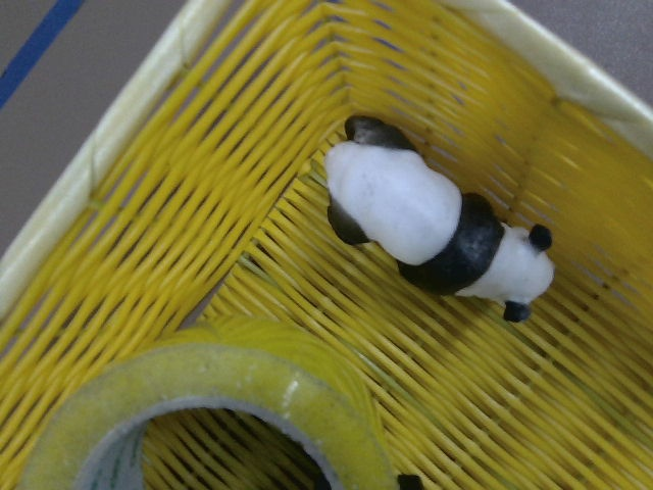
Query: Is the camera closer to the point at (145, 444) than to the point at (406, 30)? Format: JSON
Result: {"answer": false}
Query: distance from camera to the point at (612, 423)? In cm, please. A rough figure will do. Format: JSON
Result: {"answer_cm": 17}
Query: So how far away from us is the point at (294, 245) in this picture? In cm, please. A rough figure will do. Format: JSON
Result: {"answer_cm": 18}
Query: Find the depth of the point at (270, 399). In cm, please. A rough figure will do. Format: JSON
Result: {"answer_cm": 12}
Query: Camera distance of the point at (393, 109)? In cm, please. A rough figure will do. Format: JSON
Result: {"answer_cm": 16}
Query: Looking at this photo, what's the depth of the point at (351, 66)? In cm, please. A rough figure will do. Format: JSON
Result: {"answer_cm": 16}
